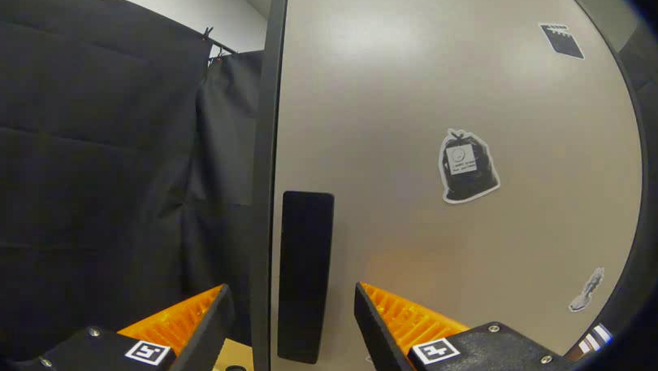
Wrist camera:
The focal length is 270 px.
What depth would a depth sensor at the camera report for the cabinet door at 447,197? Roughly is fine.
18 centimetres
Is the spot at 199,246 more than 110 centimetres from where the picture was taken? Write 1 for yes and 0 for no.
0
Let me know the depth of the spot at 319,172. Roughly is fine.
21 centimetres
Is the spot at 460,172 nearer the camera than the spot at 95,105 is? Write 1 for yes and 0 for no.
1
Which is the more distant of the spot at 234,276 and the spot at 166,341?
The spot at 234,276
